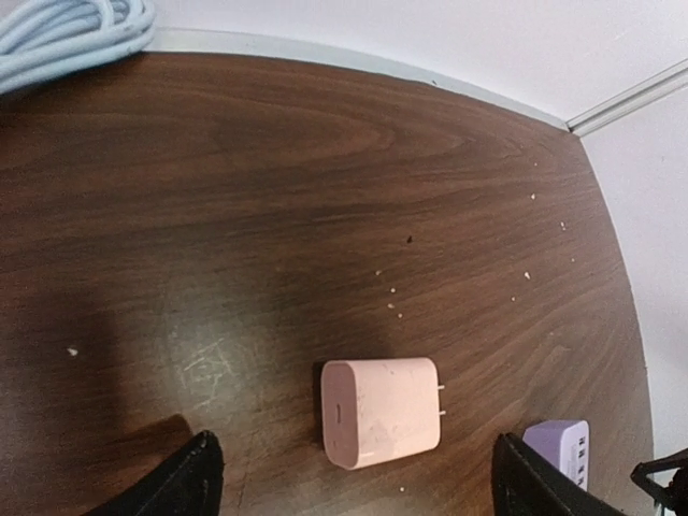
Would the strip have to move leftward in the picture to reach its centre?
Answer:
yes
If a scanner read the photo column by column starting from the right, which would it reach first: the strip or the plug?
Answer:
the strip
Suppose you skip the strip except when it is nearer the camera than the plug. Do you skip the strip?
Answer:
yes
